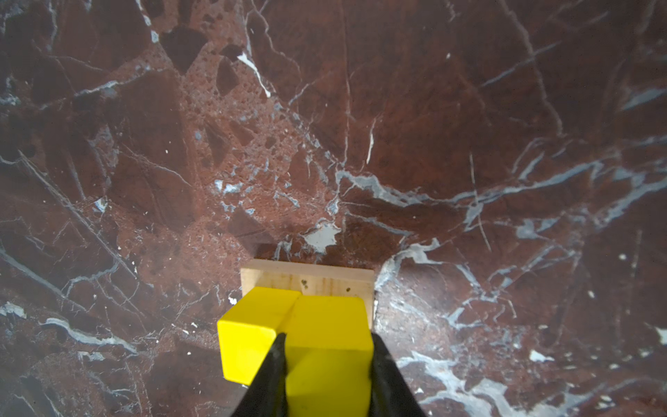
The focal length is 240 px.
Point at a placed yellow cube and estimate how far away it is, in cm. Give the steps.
Location: (327, 342)
Edge pixels: (286, 356), (372, 356)
Span in pixels = 372 - 286 = 86 px
Real span ≈ 2.8 cm
Distance from the camera = focal length · real span / span in pixels = 240 · 2.8 / 86 = 7.8 cm
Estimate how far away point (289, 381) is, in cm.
7.8
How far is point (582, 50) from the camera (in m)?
0.091
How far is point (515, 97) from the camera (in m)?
0.099
